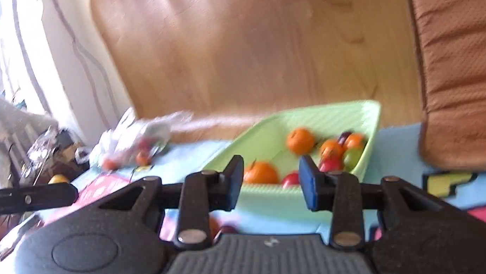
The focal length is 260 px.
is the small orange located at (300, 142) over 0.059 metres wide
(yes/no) No.
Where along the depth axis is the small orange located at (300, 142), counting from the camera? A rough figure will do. The camera is 0.33 metres from the small orange located at (300, 142).
